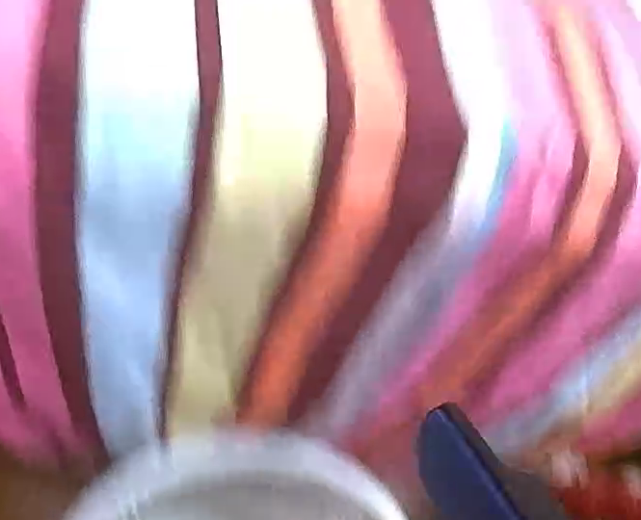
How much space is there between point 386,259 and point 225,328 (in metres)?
0.069

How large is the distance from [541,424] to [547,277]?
0.201m

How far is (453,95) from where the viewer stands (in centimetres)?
18.2

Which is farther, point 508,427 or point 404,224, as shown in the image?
point 508,427

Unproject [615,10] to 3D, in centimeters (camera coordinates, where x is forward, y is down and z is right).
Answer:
(24.9, -11.9, 15.2)

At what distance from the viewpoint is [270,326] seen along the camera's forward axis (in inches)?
9.11

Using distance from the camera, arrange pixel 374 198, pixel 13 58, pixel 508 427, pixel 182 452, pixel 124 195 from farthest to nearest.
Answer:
1. pixel 508 427
2. pixel 182 452
3. pixel 374 198
4. pixel 124 195
5. pixel 13 58

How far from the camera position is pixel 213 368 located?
0.827 feet

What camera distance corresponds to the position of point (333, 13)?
0.576 feet

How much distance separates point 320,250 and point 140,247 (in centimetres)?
5.9

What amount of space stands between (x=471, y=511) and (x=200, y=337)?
0.511 feet

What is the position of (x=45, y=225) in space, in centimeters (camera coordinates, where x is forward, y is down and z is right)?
(16.7, -1.1, -8.3)

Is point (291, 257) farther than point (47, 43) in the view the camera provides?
Yes

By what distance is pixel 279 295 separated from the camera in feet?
0.705

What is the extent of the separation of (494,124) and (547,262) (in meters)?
0.067

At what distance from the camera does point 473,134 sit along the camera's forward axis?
18.2cm

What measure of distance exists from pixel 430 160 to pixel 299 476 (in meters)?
0.266

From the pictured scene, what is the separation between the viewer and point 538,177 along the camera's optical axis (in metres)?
0.196

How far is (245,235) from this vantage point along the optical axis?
0.187 metres

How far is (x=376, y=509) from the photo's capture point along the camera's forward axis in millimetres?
370

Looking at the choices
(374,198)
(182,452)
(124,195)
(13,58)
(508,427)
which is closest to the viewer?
(13,58)

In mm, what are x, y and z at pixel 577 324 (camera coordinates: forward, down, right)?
(270, 30, 127)
